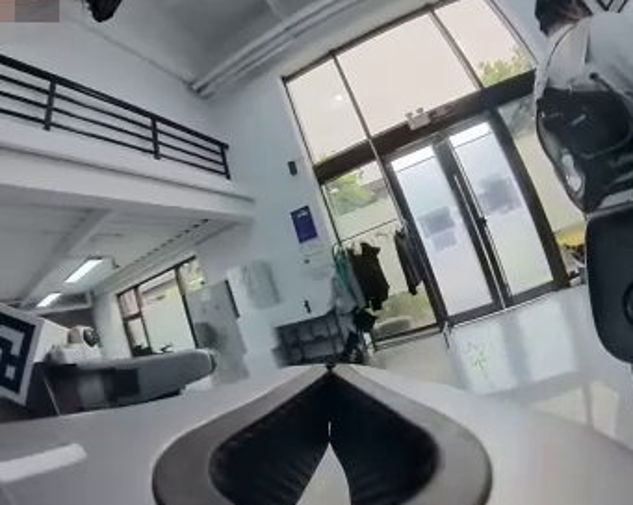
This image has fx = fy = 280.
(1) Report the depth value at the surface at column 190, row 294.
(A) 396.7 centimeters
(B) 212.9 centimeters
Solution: (A) 396.7 centimeters
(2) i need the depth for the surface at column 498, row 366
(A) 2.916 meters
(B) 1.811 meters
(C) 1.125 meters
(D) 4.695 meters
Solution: (B) 1.811 meters
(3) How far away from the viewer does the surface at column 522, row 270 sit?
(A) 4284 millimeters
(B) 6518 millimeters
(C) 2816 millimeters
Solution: (C) 2816 millimeters
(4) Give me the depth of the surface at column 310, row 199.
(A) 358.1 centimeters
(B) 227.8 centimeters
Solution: (A) 358.1 centimeters
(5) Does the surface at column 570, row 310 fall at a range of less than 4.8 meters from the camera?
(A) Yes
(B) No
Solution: (A) Yes
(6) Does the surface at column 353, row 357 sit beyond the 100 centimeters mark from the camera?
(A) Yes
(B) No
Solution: (A) Yes
